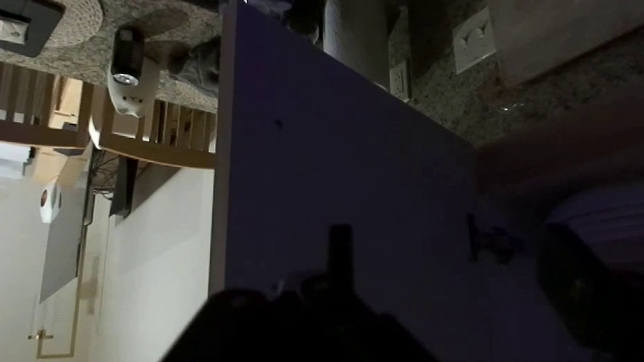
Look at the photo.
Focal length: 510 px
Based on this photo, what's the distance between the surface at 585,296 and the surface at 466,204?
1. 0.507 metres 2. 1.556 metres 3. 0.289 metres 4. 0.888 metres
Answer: 1. 0.507 metres
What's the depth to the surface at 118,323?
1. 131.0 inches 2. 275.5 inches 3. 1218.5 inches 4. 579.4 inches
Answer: 1. 131.0 inches
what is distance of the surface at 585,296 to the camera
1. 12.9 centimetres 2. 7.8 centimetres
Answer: 1. 12.9 centimetres
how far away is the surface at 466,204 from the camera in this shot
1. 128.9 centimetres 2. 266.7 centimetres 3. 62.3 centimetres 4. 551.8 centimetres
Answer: 3. 62.3 centimetres
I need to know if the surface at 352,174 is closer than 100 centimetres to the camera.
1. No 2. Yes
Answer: 2. Yes
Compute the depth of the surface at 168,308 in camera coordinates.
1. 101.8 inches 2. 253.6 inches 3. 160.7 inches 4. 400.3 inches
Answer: 1. 101.8 inches
